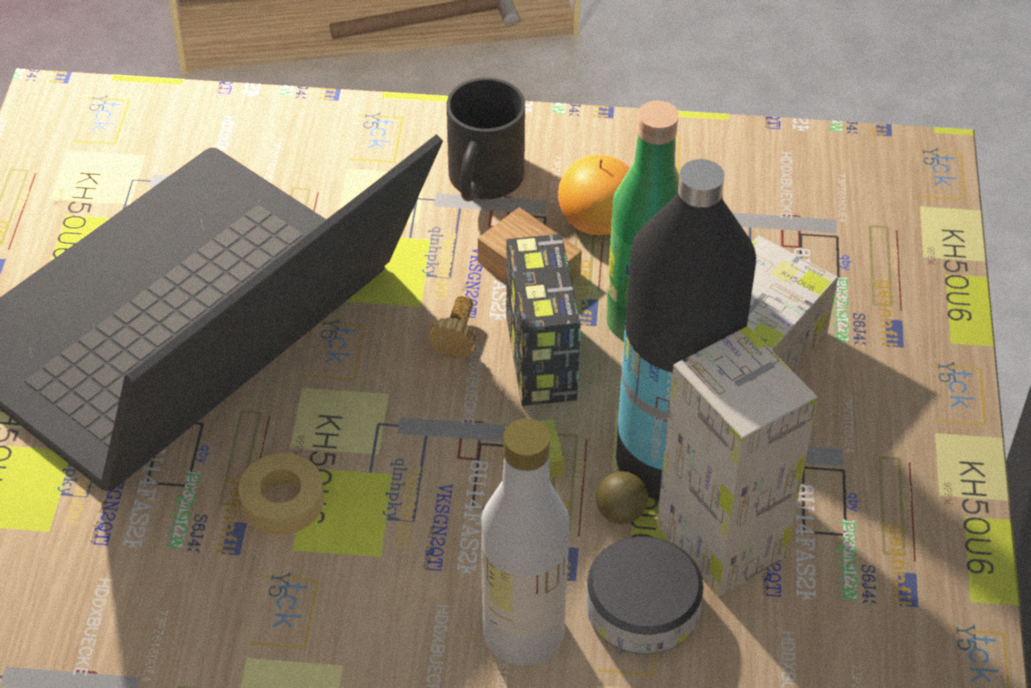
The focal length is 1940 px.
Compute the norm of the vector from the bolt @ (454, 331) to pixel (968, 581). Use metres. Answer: 0.4 metres.
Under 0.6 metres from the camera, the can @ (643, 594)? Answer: No.
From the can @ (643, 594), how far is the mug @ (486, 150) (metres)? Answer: 0.5 metres.
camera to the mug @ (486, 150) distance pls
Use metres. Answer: 1.7 metres.
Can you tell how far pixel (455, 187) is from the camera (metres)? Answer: 1.7 metres.
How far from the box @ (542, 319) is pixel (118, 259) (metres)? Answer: 0.4 metres.
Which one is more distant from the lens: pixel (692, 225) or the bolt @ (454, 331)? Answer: The bolt @ (454, 331).
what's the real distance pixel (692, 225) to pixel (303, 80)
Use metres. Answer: 2.0 metres.
